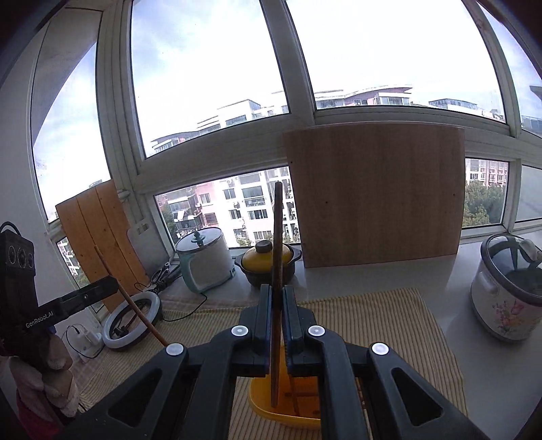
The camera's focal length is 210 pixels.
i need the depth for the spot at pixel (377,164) About 467 millimeters.
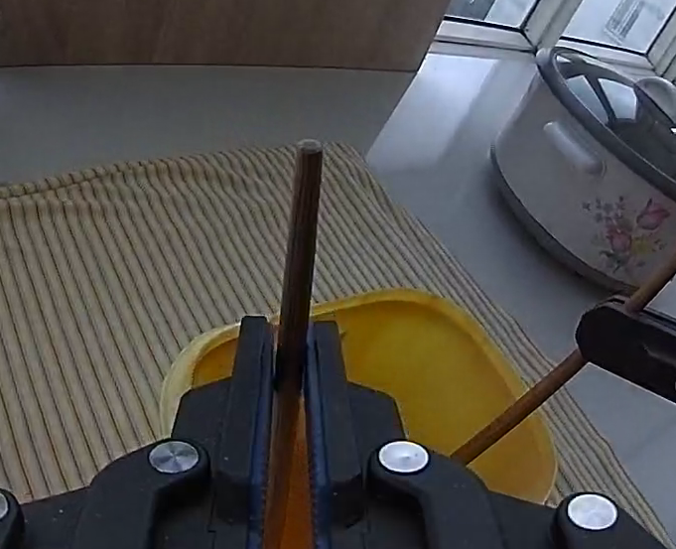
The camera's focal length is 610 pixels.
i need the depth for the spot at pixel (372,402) About 103 millimeters.
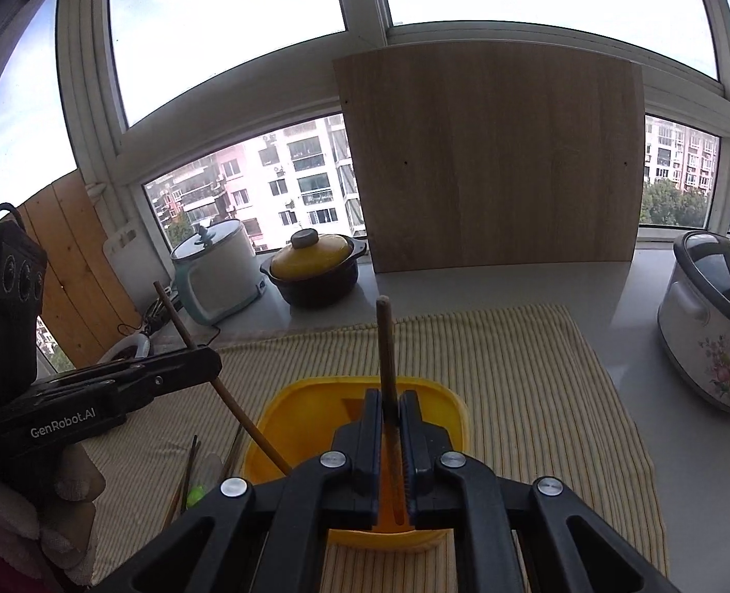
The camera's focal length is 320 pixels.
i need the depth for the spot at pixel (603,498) About 194 millimeters.
